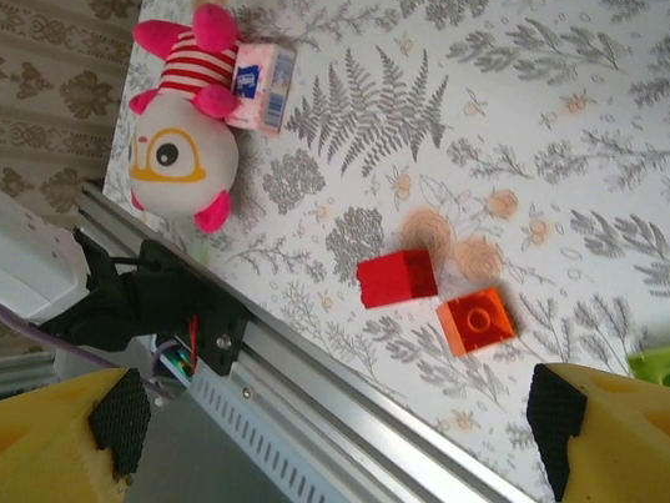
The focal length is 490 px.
If you cut the photo vertically between the orange brick seen at column 475, row 320 and the pink card seen at column 261, row 70, would the pink card seen at column 261, row 70 be on the left-hand piece?
[1] no [2] yes

[2] yes

Is the horizontal gap from the orange brick seen at column 475, row 320 to the right edge bigger than half the image width?
[1] no [2] yes

[1] no

If a vertical line swept across the image from left to right, which would it hit last: the pink-and-white doll seen at column 185, row 141 or the red brick seen at column 397, row 276?
[1] the pink-and-white doll [2] the red brick

[2] the red brick

Should a planner that only sees the left half of the picture be able to grasp the pink-and-white doll seen at column 185, row 141?
[1] yes [2] no

[1] yes

Drawing a vertical line through the pink card seen at column 261, row 70, how many of the red brick seen at column 397, row 276 and the pink card seen at column 261, row 70 lie strictly to its left in the picture: one or none?
[1] none [2] one

[1] none

